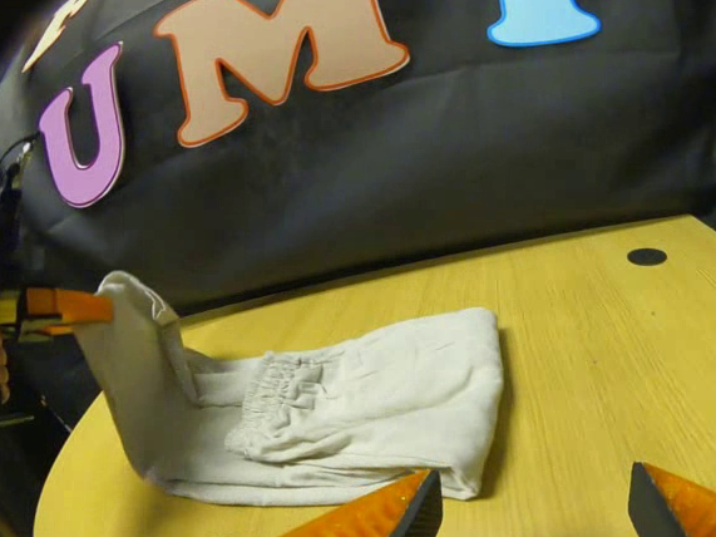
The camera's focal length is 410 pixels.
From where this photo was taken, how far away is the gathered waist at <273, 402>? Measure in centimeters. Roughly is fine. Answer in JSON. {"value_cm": 38}
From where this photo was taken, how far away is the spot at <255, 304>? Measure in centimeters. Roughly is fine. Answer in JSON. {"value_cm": 85}
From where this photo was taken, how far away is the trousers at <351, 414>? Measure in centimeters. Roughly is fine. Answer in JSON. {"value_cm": 32}
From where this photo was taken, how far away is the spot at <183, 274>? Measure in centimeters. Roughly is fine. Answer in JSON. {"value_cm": 80}
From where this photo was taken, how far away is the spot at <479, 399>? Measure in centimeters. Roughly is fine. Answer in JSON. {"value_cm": 29}
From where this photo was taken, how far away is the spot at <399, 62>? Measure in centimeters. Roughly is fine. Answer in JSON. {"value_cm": 55}
